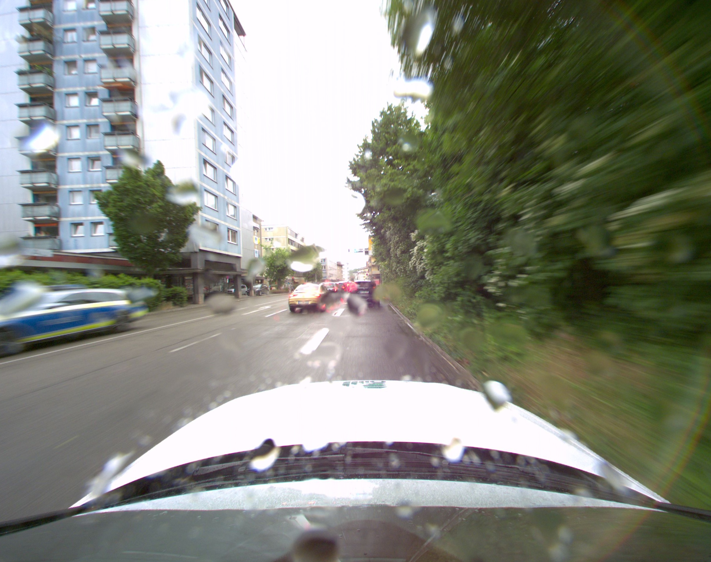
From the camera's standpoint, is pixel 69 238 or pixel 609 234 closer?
pixel 609 234

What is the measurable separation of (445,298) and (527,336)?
258 cm

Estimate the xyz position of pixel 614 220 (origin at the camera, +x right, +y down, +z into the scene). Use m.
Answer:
(2.01, -0.46, 2.10)

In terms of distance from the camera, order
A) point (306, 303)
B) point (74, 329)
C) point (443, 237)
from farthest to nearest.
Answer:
point (306, 303) > point (74, 329) > point (443, 237)

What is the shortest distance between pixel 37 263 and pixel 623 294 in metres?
21.3

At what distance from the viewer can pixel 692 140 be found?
64.6 inches

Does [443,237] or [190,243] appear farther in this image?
[190,243]

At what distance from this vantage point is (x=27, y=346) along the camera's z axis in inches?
254

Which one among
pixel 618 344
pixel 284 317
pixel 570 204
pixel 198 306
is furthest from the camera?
pixel 198 306

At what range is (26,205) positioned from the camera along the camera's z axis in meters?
22.1

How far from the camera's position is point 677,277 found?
71.9 inches

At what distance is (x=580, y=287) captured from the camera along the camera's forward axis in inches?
140

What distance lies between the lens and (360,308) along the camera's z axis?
1450 cm

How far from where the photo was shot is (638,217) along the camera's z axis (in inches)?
72.8

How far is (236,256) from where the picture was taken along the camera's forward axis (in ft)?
97.1

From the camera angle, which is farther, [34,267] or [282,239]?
[282,239]

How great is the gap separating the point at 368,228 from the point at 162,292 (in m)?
14.7

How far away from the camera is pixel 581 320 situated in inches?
135

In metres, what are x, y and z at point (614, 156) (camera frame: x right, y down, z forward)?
(1.89, -0.90, 1.99)

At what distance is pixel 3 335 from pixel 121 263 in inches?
693

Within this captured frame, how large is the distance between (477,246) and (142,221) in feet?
67.0

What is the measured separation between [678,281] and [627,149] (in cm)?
97

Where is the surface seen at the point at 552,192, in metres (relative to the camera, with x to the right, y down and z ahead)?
(1.80, -0.81, 2.49)
